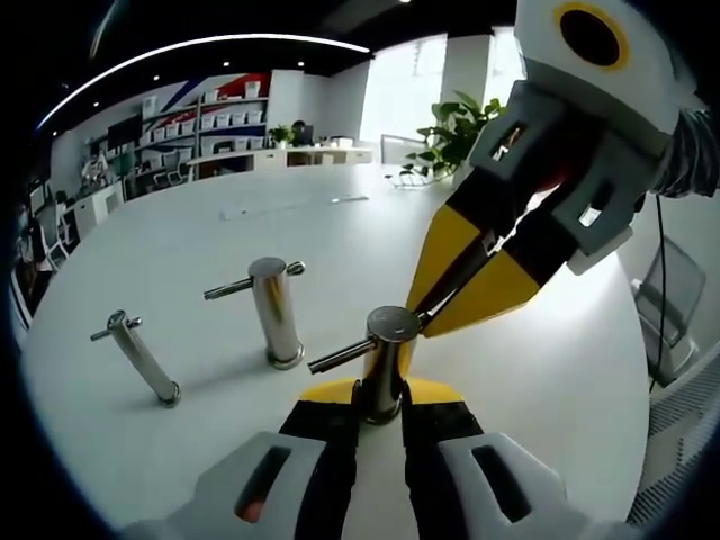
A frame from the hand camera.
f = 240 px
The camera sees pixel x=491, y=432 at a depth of 0.102 meters.
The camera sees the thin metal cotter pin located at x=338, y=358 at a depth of 0.073 meters.
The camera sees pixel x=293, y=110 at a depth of 4.005 meters.
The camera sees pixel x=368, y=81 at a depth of 3.301 meters.
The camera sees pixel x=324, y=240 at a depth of 0.287 meters.
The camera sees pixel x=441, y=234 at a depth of 0.090 meters.
